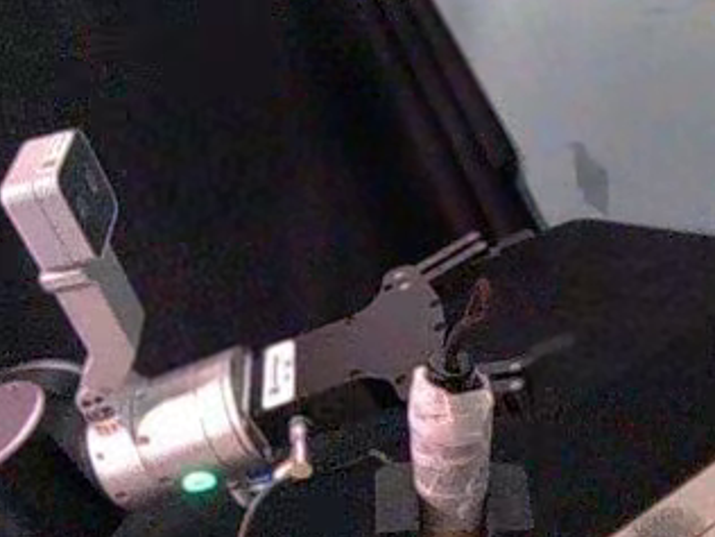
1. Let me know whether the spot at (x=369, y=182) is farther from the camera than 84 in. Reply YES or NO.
NO
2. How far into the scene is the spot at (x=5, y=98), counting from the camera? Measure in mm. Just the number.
892
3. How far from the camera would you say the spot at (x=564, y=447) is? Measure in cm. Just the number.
51.7
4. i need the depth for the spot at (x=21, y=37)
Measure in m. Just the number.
0.887
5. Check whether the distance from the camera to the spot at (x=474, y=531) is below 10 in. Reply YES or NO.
YES
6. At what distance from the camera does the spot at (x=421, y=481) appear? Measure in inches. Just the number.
5.7
